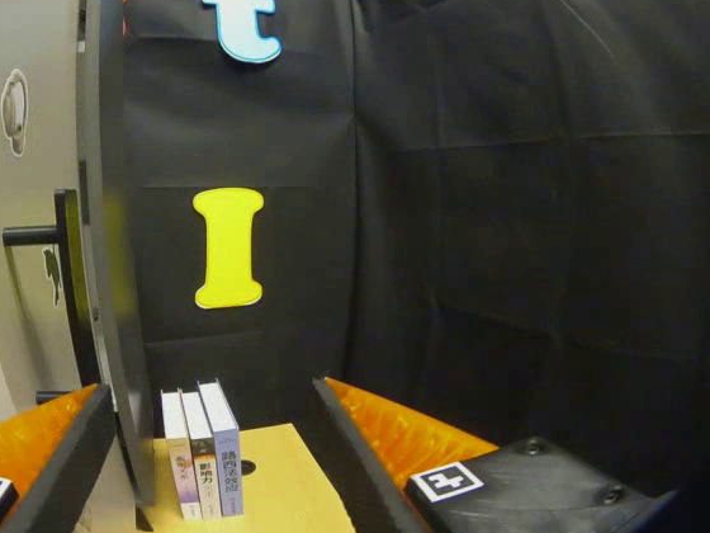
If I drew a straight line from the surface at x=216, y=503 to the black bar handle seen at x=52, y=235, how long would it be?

Roughly 63.0 centimetres.

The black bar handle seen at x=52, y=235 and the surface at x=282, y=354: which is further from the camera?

The surface at x=282, y=354 is the more distant one.

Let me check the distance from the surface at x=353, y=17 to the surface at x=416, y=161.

I'd say 55.7 centimetres.

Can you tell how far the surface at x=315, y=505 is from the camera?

The camera is 64.1 centimetres from the surface at x=315, y=505.

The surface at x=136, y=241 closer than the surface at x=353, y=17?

Yep.

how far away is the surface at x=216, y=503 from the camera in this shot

Depth: 55.5 centimetres.

